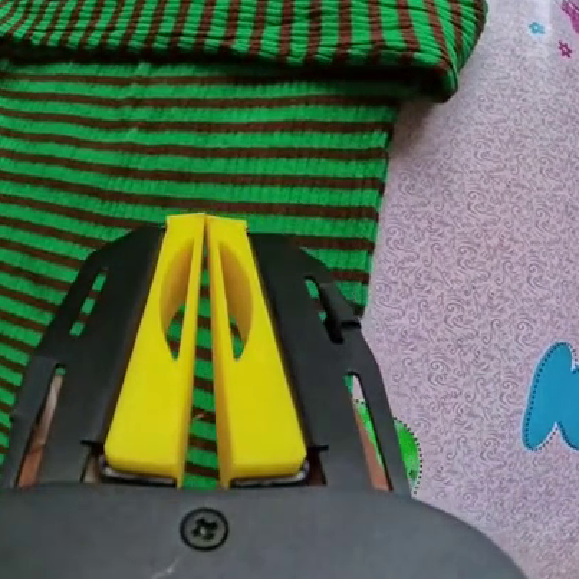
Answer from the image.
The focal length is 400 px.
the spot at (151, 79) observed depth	26.2 cm.
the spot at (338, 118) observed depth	24.9 cm.
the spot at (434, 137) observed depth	26.1 cm.
